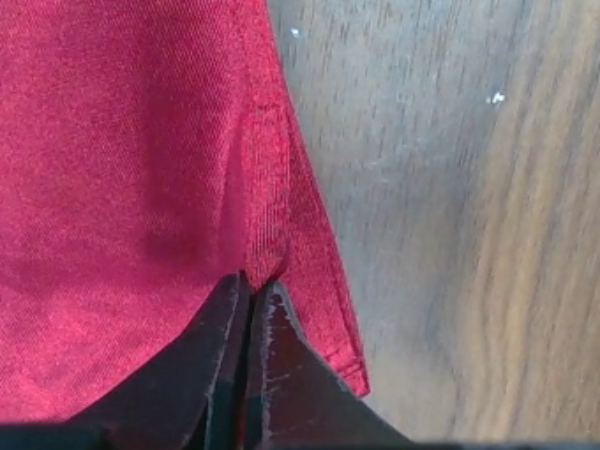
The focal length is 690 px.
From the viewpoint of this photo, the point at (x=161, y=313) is 164 mm away.
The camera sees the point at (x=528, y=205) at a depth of 164 mm.
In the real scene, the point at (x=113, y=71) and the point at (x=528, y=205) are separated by 100 mm, point to point.
